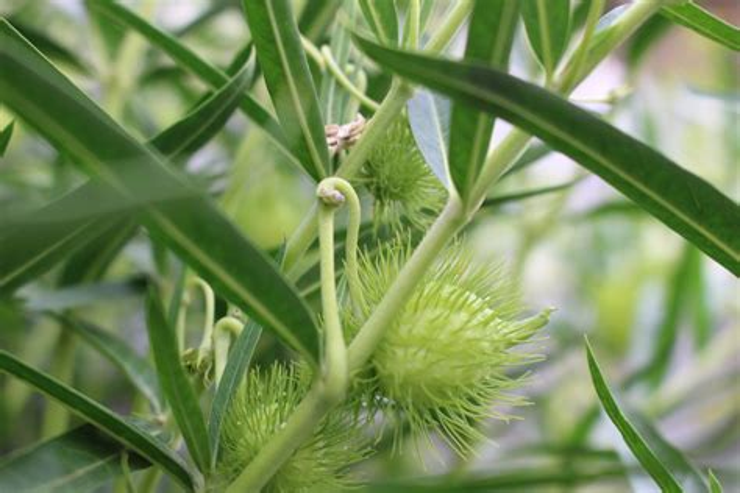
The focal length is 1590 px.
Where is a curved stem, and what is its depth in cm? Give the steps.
Position in the image: (350, 236)
Opposite edges: (341, 178), (358, 308)
Span in pixels = √((358 - 341)² + (308 - 178)²) = 131 px
Actual span ≈ 3.1 cm
Depth = focal length · actual span / span in pixels = 1590 · 3.1 / 131 = 37.6 cm
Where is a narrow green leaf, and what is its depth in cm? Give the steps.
Position in the image: (177, 384)
Opposite edges: (149, 294), (205, 471)
Span in pixels = √((205 - 149)² + (471 - 294)²) = 186 px
Actual span ≈ 4.3 cm
Depth = focal length · actual span / span in pixels = 1590 · 4.3 / 186 = 36.8 cm
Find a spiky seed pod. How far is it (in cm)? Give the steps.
Position in the image: (445, 345)
Opposite edges: (406, 244), (464, 454)
Span in pixels = √((464 - 406)² + (454 - 244)²) = 218 px
Actual span ≈ 5.2 cm
Depth = focal length · actual span / span in pixels = 1590 · 5.2 / 218 = 37.9 cm
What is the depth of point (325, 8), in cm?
48.3
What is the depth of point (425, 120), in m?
0.41
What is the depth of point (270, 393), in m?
0.38
